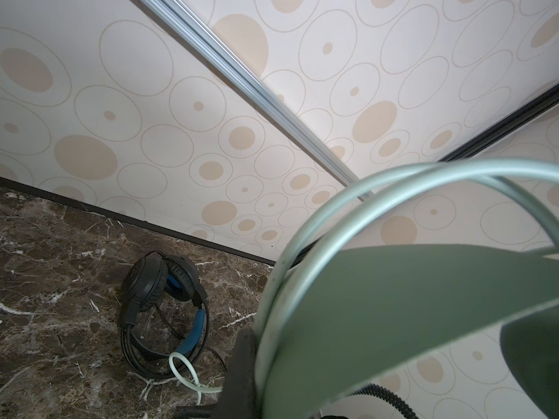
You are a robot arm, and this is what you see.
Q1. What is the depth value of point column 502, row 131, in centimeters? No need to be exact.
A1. about 69 cm

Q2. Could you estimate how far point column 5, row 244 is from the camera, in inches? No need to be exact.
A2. about 14 in

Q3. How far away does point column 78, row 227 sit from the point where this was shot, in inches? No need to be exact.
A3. about 18 in

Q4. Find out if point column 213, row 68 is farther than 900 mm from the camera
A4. no

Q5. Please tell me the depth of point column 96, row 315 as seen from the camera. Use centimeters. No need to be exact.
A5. about 40 cm

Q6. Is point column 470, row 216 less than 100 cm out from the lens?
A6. yes

